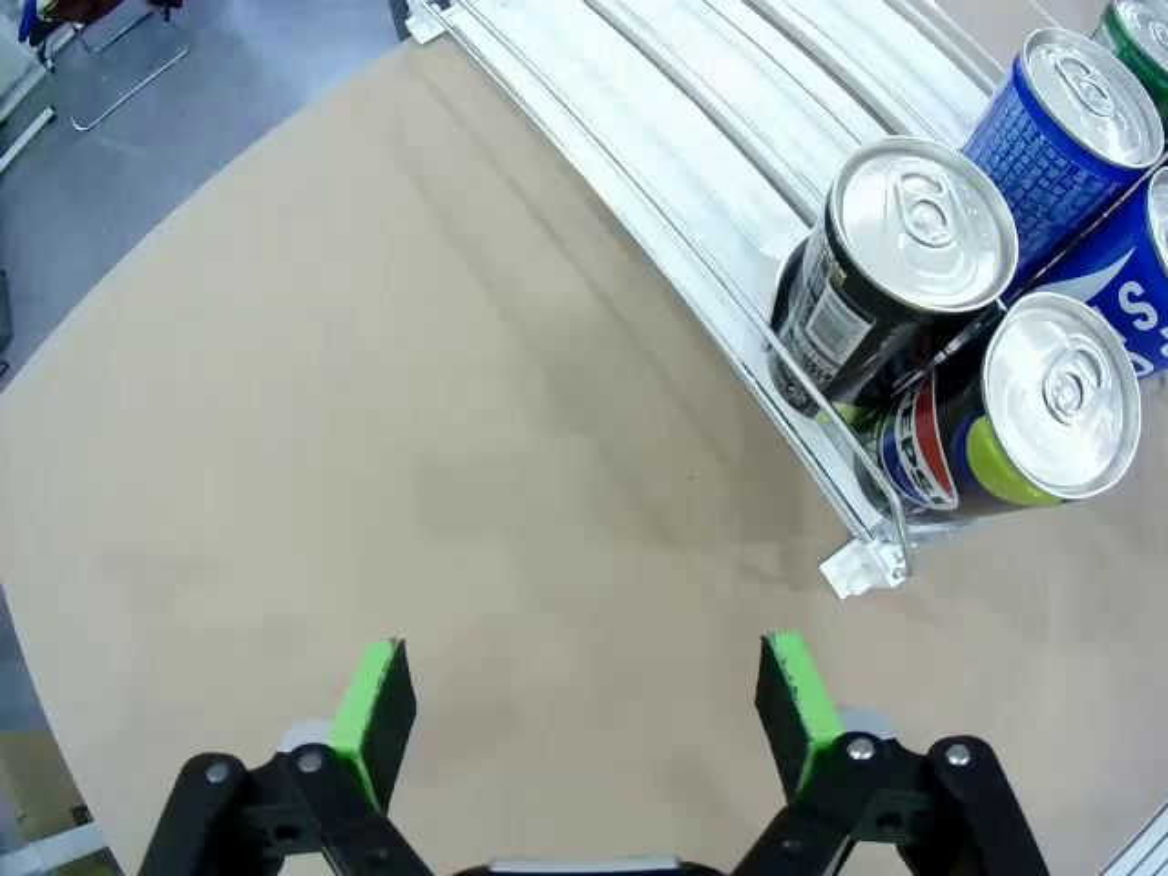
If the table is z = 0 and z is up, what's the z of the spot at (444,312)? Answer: 0 millimetres.
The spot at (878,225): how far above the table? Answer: 123 millimetres.
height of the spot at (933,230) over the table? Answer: 124 millimetres.
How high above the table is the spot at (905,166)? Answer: 124 millimetres.
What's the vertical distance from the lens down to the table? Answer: 263 millimetres.
